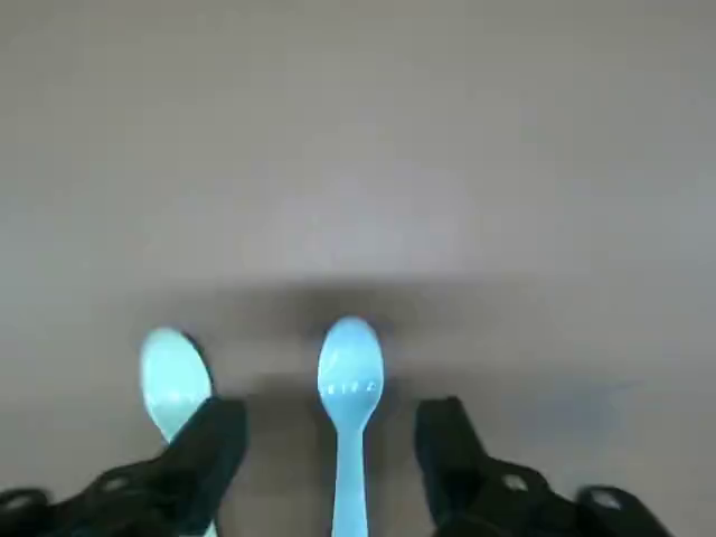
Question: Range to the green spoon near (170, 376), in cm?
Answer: About 21.3 cm.

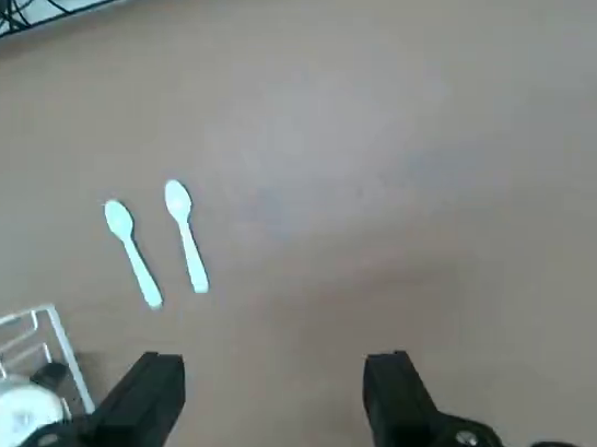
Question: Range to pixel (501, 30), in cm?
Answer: About 53.2 cm.

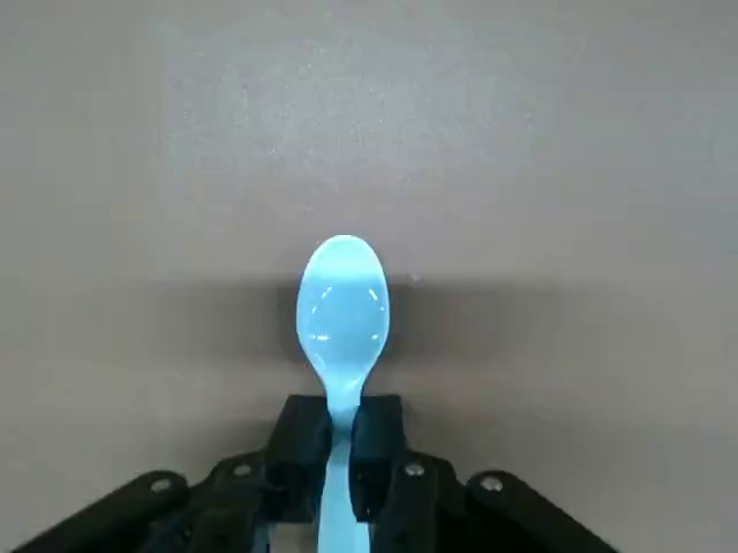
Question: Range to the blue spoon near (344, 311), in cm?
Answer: About 14.5 cm.

